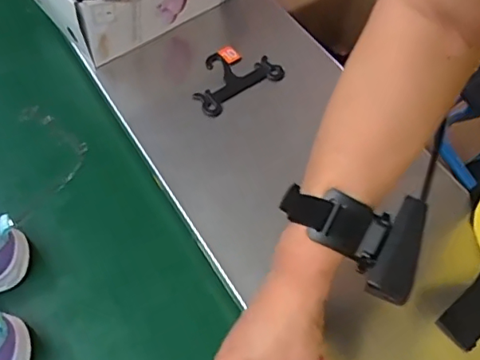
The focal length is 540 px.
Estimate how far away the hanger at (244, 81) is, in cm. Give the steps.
Edges: (193, 98), (267, 56)
Physical size: about 9.3 cm
Size in pixels = sqrt((267 - 193)^2 + (98 - 56)^2) = 85 px
Depth = focal length * physical size / size in pixels = 540 * 9.3 / 85 = 59.1 cm
